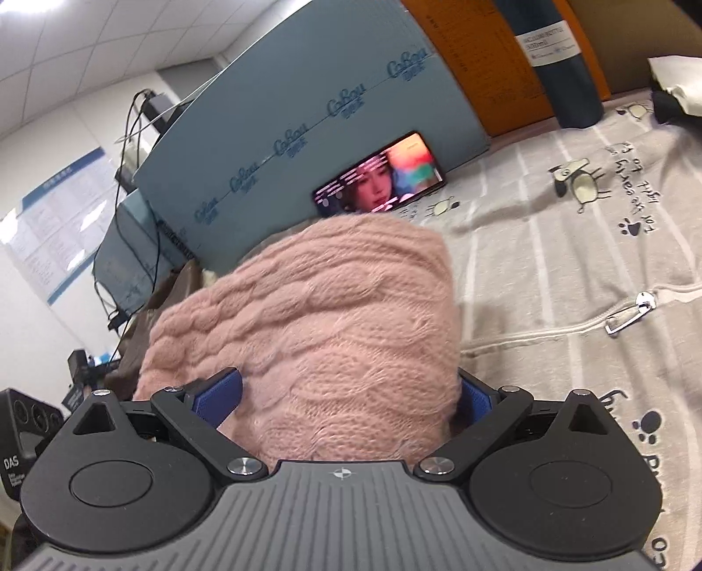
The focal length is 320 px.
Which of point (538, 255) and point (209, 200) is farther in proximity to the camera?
point (209, 200)

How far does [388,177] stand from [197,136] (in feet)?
0.86

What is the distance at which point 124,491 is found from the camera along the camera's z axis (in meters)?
0.04

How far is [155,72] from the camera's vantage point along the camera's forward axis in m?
2.45

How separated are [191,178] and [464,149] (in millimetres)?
368

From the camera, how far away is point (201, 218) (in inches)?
17.88

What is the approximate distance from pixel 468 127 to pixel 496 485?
0.38 m

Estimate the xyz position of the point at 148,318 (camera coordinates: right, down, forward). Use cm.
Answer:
(-31.9, 4.4, 47.9)

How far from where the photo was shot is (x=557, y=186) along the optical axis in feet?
0.56

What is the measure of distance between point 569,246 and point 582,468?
126mm

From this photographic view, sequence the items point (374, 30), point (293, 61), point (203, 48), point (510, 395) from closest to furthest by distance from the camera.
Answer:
1. point (510, 395)
2. point (374, 30)
3. point (293, 61)
4. point (203, 48)

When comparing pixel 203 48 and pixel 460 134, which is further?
pixel 203 48

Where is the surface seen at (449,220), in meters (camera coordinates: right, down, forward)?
(0.084, -0.055, 0.240)

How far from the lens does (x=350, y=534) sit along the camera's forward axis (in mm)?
41

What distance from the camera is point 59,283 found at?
1599 mm

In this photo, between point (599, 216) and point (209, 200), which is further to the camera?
point (209, 200)

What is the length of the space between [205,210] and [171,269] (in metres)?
0.18

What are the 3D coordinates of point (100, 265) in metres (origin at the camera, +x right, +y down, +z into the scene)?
(-0.625, -0.068, 0.686)

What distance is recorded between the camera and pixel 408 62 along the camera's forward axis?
11.63 inches

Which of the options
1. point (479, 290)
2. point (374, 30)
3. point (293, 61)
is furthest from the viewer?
point (293, 61)

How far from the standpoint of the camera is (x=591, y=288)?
110 millimetres

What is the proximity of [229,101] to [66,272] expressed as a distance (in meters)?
2.18

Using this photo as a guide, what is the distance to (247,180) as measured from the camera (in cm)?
41.0
